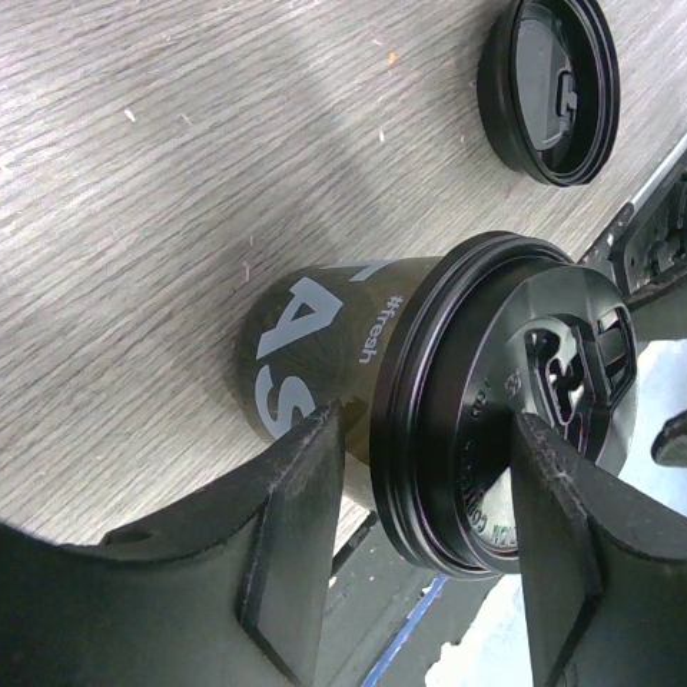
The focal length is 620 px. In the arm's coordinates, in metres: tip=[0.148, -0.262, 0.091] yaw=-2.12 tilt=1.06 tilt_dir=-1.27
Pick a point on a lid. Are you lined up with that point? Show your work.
Lid: pixel (455, 359)
Going straight down, the gripper lands at: (263, 383)
Offset right in the image ~ -0.009 m (measured in the arm's xy plane; from this camera angle, the point appears right of the landing spot)
Offset up in the image ~ 0.018 m
Image right, in the arm's axes = (cos(yaw), sin(yaw)) = (cos(-2.12), sin(-2.12)) = (-0.522, -0.853)
Image up, in the arm's axes = (-sin(yaw), cos(yaw)) = (0.853, -0.522)
Move = offset right * image right + offset up * image up = -0.009 * (-0.522, -0.853) + 0.018 * (0.853, -0.522) = (0.020, -0.002) m
Target = tip + move = (0.148, -0.262) + (0.020, -0.002) = (0.168, -0.264) m
Distance to move = sqrt(0.020**2 + (-0.002)**2) = 0.02010 m
Lined up (within 0.02 m)? 0.02010 >= 0.02, so no
